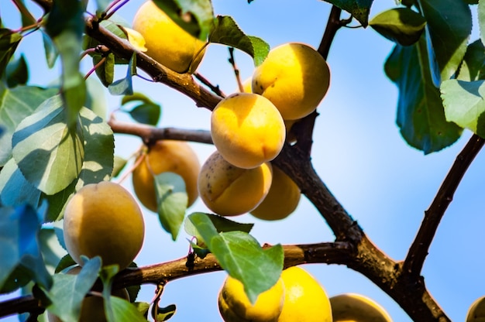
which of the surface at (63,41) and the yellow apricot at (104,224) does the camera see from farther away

The yellow apricot at (104,224)

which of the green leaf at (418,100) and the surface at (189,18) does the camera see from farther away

The green leaf at (418,100)

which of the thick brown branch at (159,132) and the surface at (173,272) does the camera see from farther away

The thick brown branch at (159,132)

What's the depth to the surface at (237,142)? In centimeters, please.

About 50.1 cm

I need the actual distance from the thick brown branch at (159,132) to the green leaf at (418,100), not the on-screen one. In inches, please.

About 7.3 in

